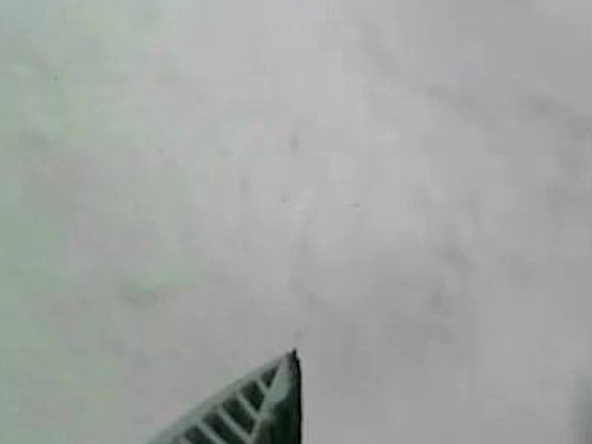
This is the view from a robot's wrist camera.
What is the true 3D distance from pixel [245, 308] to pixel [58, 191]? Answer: 59 mm
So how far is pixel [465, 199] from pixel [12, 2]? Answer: 135 mm
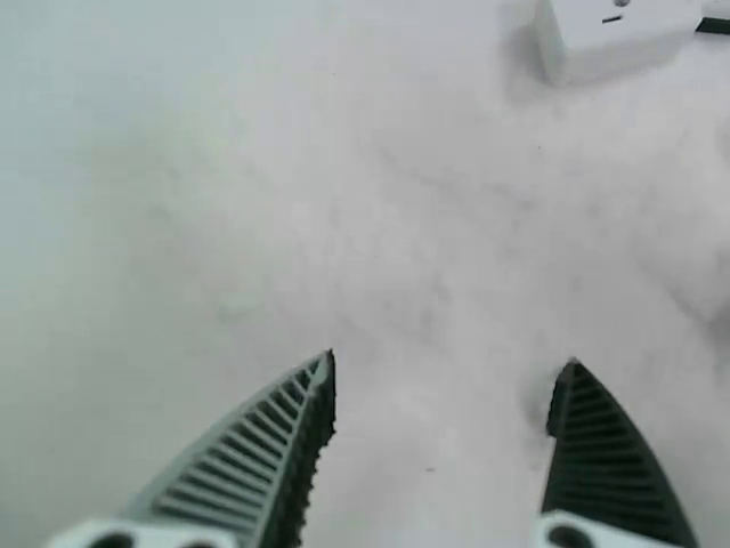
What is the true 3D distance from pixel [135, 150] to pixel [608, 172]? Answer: 183 mm
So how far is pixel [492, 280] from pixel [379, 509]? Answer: 87 mm
